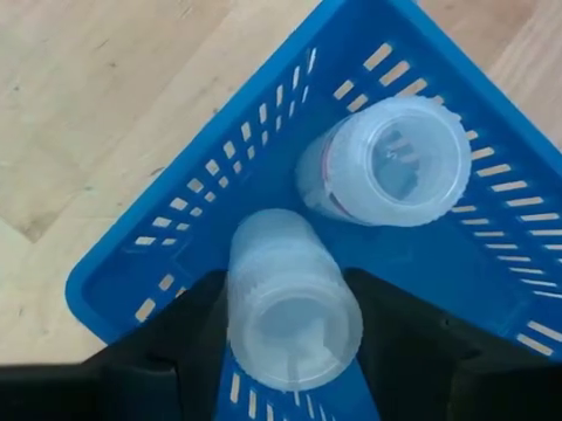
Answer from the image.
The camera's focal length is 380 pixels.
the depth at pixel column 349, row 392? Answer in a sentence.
Pixel column 349, row 392 sits about 6.1 in away.
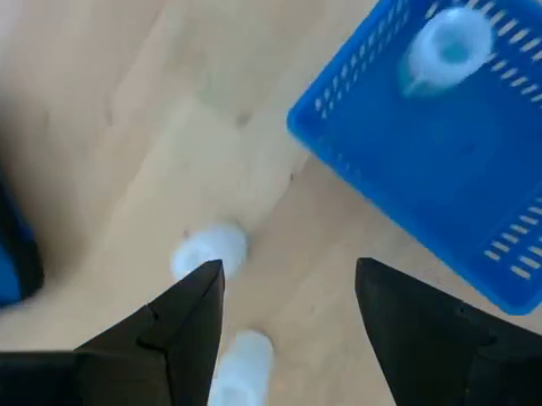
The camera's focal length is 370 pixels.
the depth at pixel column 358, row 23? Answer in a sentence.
Pixel column 358, row 23 sits about 9.1 in away.
